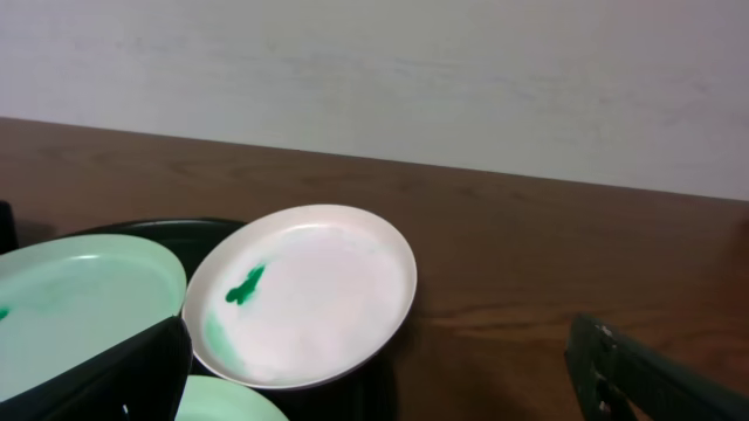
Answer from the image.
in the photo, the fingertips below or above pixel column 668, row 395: above
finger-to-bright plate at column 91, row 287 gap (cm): 33.5
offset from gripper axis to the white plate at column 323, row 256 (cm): left by 4.5, down by 11.1
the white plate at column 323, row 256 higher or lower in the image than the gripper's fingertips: higher
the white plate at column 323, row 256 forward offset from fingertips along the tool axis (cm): 22.4
